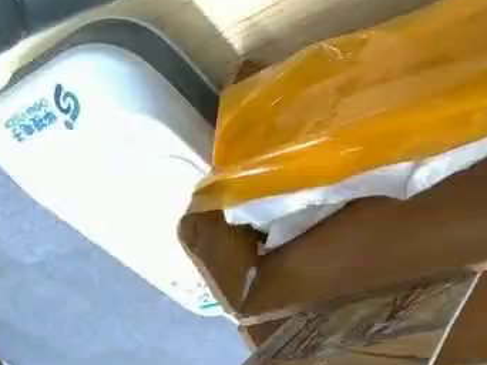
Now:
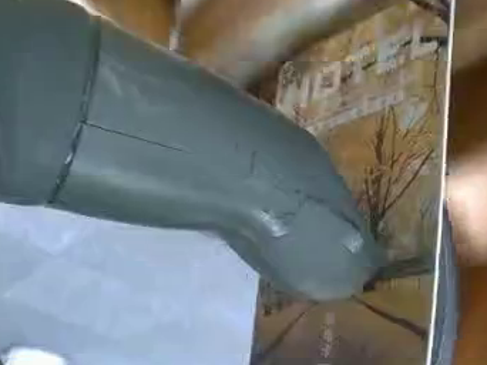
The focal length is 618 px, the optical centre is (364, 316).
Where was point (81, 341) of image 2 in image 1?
[34, 353]
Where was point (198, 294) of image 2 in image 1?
[163, 327]
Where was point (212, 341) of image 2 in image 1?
out of view
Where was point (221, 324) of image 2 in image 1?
[181, 360]
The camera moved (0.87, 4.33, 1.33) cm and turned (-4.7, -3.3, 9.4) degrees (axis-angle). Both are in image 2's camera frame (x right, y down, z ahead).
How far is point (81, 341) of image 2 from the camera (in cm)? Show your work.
In image 1: (34, 353)
Lens distortion: small
With the camera's turn undone = (34, 353) rotated by (4.7, 3.3, -9.4) degrees = (86, 351)
Parallax in y = 351 - 341 = 10 px
Pixels from centre = 351 - 316 = 35 px
Depth = (focal length * move down - pixels from centre * move ahead) / parallax = (618 * 4.33 - 35 * 1.33) / 10 = (2675.94 - 46.55) / 10 = 2629.39 / 10 = 262.9 cm
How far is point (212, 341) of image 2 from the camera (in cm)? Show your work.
In image 1: out of view, so can't triangulate
Depth ≈ 255.3 cm
